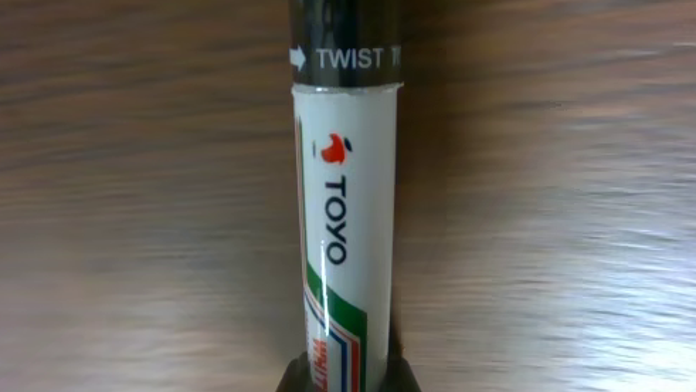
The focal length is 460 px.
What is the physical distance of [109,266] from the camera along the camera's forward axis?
0.342 feet

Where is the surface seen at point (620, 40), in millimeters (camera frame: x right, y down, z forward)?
(39, -22, 66)

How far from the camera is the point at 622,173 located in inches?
2.85

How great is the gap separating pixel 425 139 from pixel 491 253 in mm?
24

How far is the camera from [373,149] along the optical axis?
6.6cm

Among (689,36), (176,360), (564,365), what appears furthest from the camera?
(176,360)

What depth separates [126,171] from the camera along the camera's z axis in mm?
93

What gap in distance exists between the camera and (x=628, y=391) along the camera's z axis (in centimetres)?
8.6

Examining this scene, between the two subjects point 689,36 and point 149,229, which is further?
point 149,229

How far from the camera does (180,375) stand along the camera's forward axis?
113mm

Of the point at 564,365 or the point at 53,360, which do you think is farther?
the point at 53,360

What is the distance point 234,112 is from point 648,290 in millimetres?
79

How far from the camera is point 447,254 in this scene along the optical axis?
84 mm

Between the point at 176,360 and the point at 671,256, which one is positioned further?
the point at 176,360

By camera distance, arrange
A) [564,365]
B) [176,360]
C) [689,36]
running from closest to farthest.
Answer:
[689,36], [564,365], [176,360]

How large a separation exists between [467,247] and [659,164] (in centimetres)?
3.3

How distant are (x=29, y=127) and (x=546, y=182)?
0.100m

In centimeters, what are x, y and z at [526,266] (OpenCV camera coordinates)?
(3.2, 1.3, 8.2)

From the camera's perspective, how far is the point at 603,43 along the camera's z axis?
67 millimetres

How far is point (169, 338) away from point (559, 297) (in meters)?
0.087

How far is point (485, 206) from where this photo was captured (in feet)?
0.261

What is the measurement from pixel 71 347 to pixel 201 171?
2.69 inches

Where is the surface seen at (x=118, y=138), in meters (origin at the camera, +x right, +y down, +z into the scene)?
(-0.045, -0.011, 0.091)
